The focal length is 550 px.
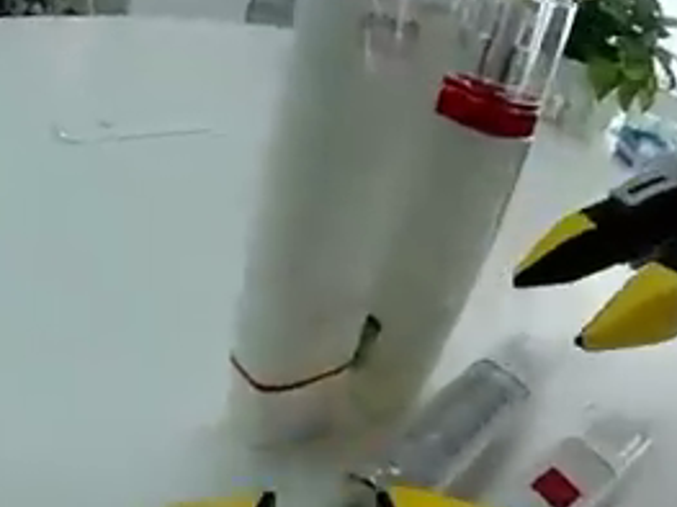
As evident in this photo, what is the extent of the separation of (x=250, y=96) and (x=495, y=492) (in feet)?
1.542

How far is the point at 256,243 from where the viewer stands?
147 mm

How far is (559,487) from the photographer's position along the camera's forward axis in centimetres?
15.7

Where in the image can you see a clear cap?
(513, 37)

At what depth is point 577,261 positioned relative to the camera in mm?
235

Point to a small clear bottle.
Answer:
[462,418]

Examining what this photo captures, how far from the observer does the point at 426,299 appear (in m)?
0.188

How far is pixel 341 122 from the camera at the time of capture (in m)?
0.126

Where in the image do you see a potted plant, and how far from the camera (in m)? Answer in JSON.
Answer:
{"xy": [606, 29], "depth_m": 0.829}

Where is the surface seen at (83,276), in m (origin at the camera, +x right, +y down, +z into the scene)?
(-0.119, 0.011, 0.235)

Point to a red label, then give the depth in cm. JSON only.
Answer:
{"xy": [559, 487], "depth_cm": 15.7}

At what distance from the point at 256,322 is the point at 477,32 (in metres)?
0.109

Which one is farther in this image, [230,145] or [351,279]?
[230,145]

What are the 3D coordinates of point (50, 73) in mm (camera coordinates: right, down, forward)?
(-298, -186, 485)

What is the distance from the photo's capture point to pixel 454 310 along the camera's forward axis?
0.196 m

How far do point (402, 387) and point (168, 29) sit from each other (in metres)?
0.781

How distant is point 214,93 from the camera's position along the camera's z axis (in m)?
0.532

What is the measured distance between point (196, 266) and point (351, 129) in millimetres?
162

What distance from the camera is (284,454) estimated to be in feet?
0.594

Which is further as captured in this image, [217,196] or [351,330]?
[217,196]

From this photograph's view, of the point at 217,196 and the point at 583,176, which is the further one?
the point at 583,176
